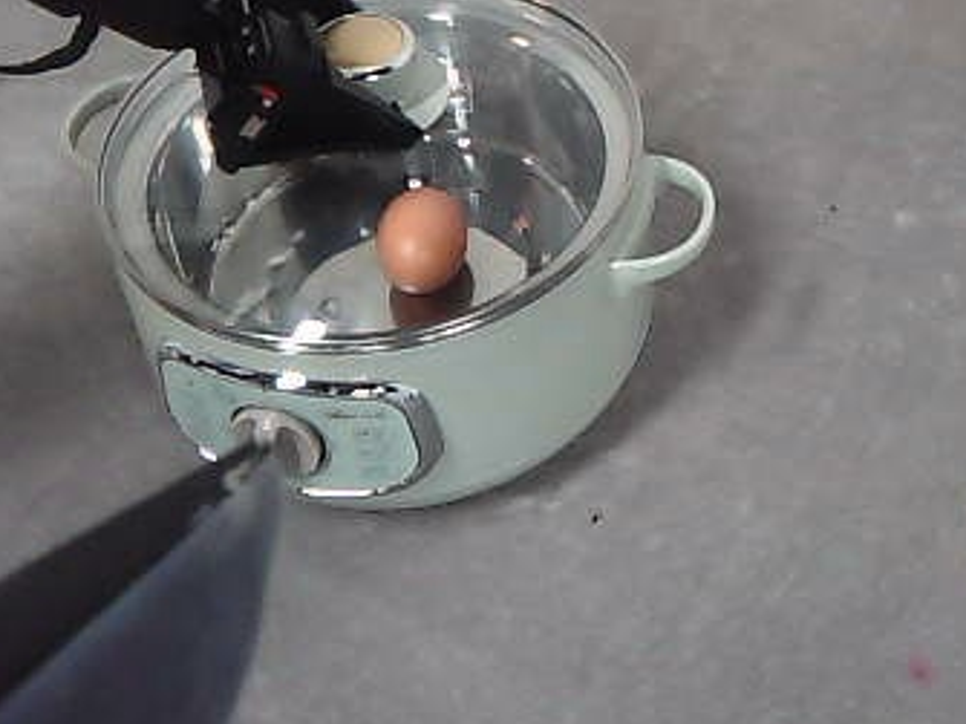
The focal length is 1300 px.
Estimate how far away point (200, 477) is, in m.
0.12
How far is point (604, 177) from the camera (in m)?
0.59
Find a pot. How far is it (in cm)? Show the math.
Position in the image: (390, 399)
Opposite edges: (147, 351), (641, 141)
Size in pixels = √((641 - 147)² + (351 - 141)²) = 537 px
True size ≈ 22.5 cm
Distance from the camera = focal length · true size / size in pixels = 1300 · 22.5 / 537 = 54.5 cm
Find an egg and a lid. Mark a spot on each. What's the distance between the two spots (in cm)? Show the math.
Egg: pixel (422, 220), depth ≈ 60.3 cm
Lid: pixel (258, 255), depth ≈ 64.5 cm
Difference in the image plane ≈ 9.0 cm
Depth difference = 64.5 - 60.3 = 4.2 cm
Distance = √(difference in the image plane² + depth difference²) = √(9.0² + 4.2²) = 9.9 cm
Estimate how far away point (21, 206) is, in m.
0.73
